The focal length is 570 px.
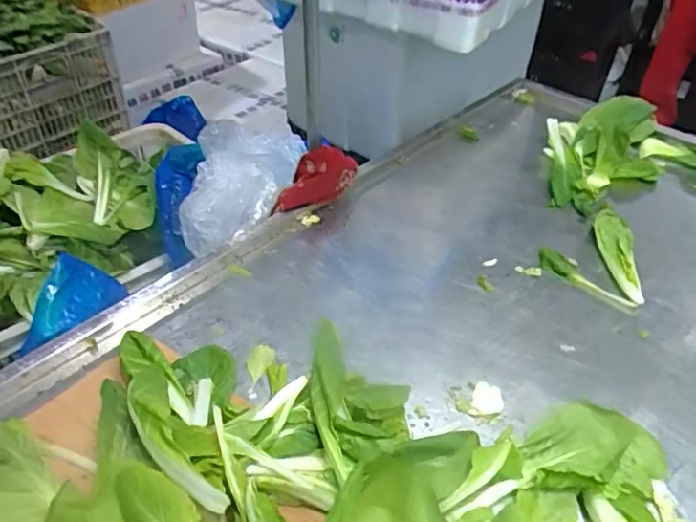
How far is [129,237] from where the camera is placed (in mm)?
903

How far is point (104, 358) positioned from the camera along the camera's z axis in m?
0.584

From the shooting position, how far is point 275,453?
0.480 m

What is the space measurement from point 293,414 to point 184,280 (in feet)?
0.774

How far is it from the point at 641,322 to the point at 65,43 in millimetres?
1239

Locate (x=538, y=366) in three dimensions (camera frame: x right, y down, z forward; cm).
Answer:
(20.2, 11.2, 60.1)

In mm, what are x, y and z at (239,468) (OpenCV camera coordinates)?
(-88, 168, 460)

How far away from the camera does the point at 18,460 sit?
0.478 m

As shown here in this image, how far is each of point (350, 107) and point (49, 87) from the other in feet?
2.210

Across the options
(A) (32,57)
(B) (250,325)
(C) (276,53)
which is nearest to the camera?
(B) (250,325)

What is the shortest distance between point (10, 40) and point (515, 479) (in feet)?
4.098

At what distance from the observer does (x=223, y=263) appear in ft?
2.264

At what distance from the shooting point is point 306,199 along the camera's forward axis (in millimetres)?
764

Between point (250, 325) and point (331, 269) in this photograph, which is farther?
point (331, 269)

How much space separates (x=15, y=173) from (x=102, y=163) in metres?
0.133

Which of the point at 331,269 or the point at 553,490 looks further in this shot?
the point at 331,269

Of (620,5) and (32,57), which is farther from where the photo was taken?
(620,5)

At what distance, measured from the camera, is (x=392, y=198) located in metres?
0.830

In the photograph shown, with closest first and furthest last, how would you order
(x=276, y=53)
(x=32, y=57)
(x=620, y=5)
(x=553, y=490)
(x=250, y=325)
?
1. (x=553, y=490)
2. (x=250, y=325)
3. (x=32, y=57)
4. (x=620, y=5)
5. (x=276, y=53)

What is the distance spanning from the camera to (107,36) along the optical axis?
1.295 m

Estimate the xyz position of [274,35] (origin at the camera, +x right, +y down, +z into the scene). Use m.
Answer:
(-0.261, -0.803, 2.026)

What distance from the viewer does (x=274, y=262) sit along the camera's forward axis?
71.4 centimetres

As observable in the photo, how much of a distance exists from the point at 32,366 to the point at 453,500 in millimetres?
416
